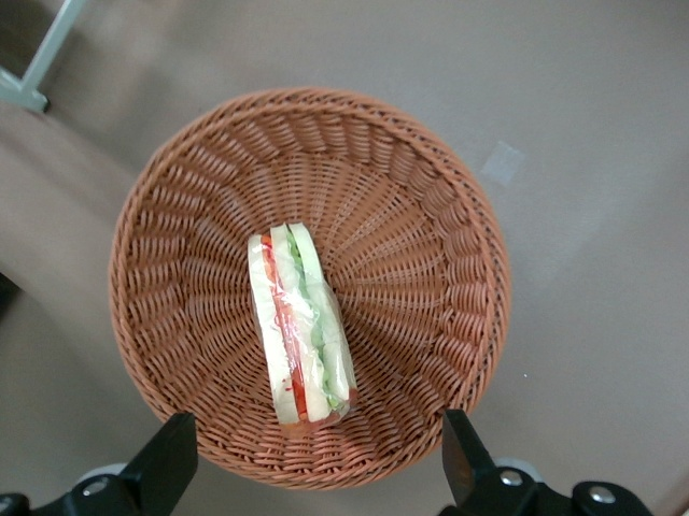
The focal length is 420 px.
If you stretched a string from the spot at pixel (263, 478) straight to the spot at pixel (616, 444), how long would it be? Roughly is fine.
Around 29 cm.
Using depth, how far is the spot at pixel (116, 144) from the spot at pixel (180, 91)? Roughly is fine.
Around 7 cm.
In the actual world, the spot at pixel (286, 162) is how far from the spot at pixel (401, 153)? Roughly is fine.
Around 9 cm.
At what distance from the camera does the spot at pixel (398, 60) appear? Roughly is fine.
Around 34 cm.
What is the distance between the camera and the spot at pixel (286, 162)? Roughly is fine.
Around 34 cm.
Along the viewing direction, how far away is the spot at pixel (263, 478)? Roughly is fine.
Around 32 cm.
